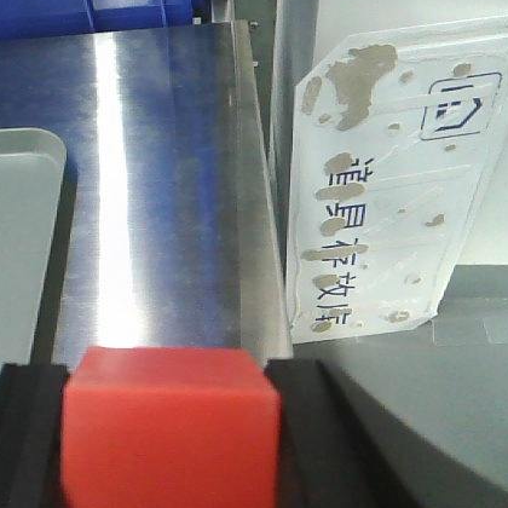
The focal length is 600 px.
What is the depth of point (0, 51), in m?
0.535
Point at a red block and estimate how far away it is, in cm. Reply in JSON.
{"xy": [169, 446], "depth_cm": 9.1}
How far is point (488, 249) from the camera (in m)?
1.058
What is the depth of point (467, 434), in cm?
104.3
